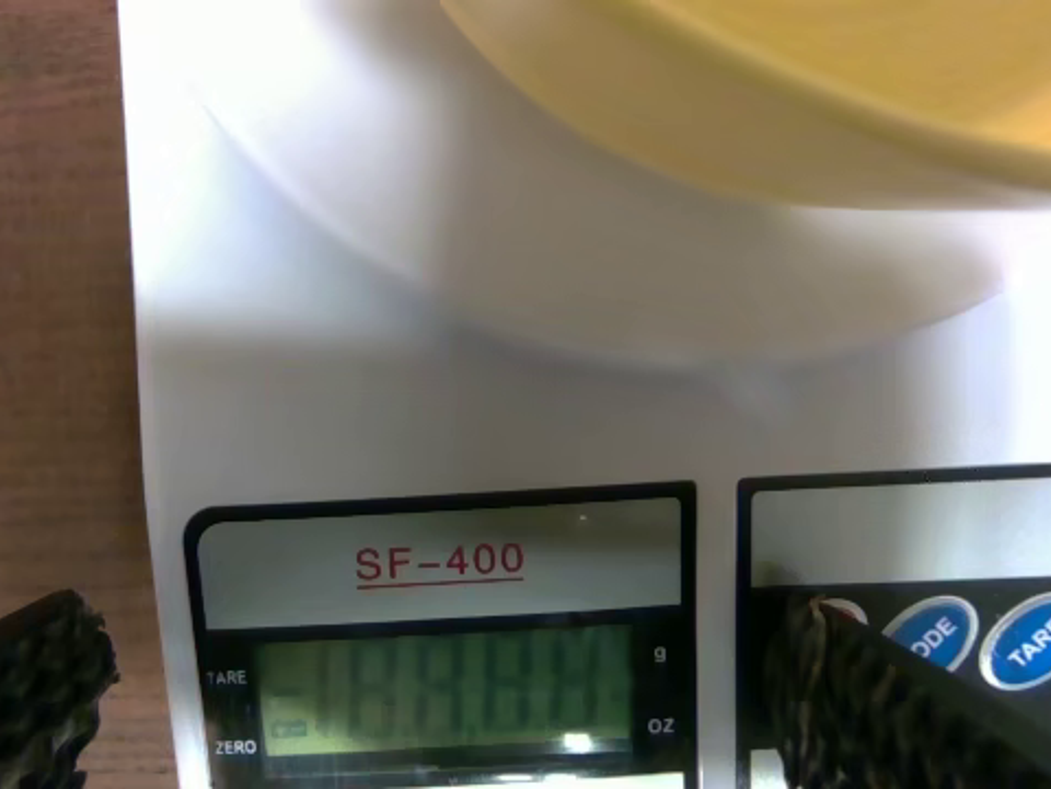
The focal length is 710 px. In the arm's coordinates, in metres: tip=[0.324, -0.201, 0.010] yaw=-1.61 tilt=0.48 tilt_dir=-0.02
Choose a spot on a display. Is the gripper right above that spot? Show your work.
Display: pixel (515, 687)
Going straight down, the gripper lands at: (439, 644)
Error right in the picture ≈ 0.011 m
Error up in the picture ≈ -0.006 m
Picture right, in the arm's axes = (cos(yaw), sin(yaw)) = (cos(-1.61), sin(-1.61)) = (-0.039, -0.999)
Picture up, in the arm's axes = (-sin(yaw), cos(yaw)) = (0.999, -0.039)
Move = error right × picture right + error up × picture up = 0.011 × (-0.039, -0.999) + (-0.006) × (0.999, -0.039) = (-0.006, -0.011) m
New position = tip + move = (0.324, -0.201) + (-0.006, -0.011) = (0.318, -0.212) m
Distance to move = √((-0.006)² + (-0.011)²) = 0.013 m
Lined up (within 0.02 m)? 0.013 < 0.02, so yes
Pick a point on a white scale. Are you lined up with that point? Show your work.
White scale: pixel (331, 395)
Going straight down, the gripper lands at: (439, 644)
Error right in the picture ≈ -0.014 m
Error up in the picture ≈ 0.033 m
Picture right, in the arm's axes = (cos(yaw), sin(yaw)) = (cos(-1.61), sin(-1.61)) = (-0.039, -0.999)
Picture up, in the arm's axes = (-sin(yaw), cos(yaw)) = (0.999, -0.039)
Move = error right × picture right + error up × picture up = -0.014 × (-0.039, -0.999) + 0.033 × (0.999, -0.039) = (0.034, 0.013) m
New position = tip + move = (0.324, -0.201) + (0.034, 0.013) = (0.358, -0.188) m
Distance to move = √(0.034² + 0.013²) = 0.036 m
Lined up (within 0.02 m)? 0.036 ≥ 0.02, so no
